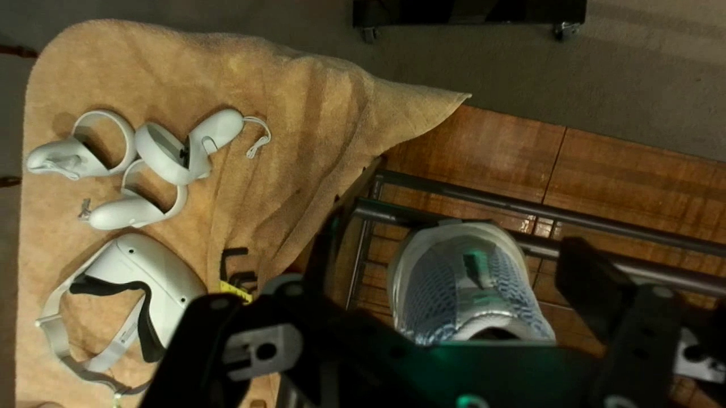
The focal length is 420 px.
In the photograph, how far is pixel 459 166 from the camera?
586 millimetres

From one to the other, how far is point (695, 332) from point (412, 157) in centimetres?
48.9

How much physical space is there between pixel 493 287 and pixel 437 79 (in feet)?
3.851

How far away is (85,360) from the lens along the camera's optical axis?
2.274 ft

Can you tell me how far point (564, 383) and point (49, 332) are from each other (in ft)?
2.643

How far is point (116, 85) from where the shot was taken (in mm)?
599

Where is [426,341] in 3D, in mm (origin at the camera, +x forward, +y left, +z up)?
(178, -26, -58)

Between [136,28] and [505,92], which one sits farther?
[505,92]

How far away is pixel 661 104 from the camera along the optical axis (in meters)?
1.208

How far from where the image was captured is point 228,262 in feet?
2.043

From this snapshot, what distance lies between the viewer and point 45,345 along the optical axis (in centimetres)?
69.2

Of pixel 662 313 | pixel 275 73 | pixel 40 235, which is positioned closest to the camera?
pixel 662 313

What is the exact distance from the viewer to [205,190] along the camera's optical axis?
23.85 inches

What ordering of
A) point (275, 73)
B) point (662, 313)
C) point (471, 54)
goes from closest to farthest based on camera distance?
point (662, 313)
point (275, 73)
point (471, 54)

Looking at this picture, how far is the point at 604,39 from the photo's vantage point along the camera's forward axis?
1.191 metres

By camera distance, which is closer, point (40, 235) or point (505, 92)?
point (40, 235)

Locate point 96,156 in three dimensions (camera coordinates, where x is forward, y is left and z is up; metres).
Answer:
(0.574, 0.370, 0.068)

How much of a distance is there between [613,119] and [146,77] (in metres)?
1.226

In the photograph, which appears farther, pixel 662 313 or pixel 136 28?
pixel 136 28

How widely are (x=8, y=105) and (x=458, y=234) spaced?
5.955 ft

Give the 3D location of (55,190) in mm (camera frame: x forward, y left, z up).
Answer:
(640, 475, 23)

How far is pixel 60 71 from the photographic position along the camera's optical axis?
1.974 ft

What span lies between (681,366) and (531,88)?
4.138 ft
